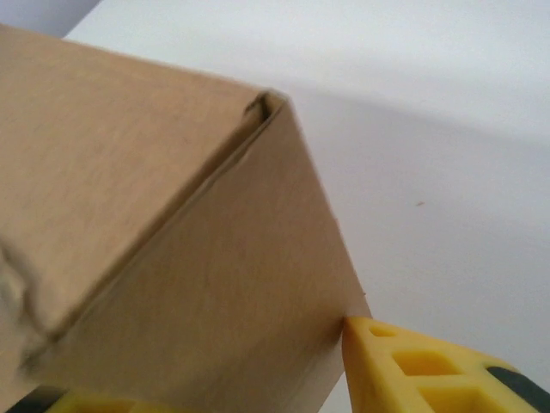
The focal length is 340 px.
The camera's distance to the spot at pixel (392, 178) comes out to 26 cm.
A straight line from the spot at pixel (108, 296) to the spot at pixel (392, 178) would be 25 cm long.
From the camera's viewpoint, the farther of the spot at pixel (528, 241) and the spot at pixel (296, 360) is the spot at pixel (528, 241).
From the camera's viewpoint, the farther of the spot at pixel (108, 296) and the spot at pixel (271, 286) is the spot at pixel (271, 286).
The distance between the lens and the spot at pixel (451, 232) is 23 cm.
